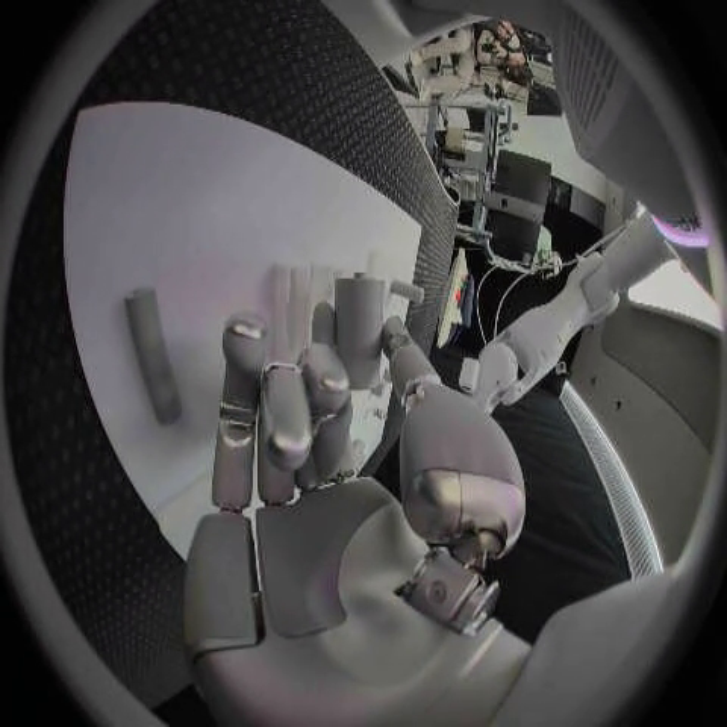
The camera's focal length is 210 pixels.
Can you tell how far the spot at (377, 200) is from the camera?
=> Its depth is about 182 mm.
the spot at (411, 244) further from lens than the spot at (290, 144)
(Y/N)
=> Y.
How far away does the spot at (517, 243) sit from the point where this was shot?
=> Approximately 871 mm.
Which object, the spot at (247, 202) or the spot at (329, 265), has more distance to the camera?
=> Farther: the spot at (329, 265)
